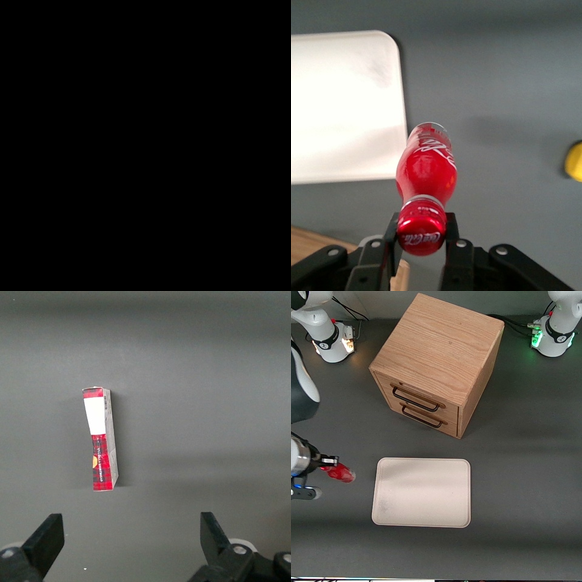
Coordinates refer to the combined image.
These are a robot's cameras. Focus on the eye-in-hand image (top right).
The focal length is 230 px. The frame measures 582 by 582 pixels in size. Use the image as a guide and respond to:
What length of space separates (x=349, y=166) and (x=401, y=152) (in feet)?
0.357

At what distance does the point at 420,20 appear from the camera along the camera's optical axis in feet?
1.258

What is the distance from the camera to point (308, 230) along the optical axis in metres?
0.510

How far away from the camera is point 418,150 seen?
0.614 feet

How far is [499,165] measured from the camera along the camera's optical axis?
0.470m

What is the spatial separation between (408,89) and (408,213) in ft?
1.063

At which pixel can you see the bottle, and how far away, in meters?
(425,167), 0.172 meters

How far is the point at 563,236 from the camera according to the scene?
53.1cm

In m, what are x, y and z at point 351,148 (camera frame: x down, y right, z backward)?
(0.005, -0.165, -0.450)

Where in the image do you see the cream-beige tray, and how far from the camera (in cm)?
[317,108], 42.5 cm

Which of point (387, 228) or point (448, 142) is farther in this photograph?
point (448, 142)

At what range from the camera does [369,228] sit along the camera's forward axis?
1.678 ft

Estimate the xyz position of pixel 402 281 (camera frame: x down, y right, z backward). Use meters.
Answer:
(0.284, -0.072, -0.485)

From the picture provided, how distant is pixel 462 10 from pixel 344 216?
0.461 m

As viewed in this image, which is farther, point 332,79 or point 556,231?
point 556,231

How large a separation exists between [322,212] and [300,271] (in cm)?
46.0

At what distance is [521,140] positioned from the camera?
45.5 centimetres

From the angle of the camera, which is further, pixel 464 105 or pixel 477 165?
pixel 477 165

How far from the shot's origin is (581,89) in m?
0.425
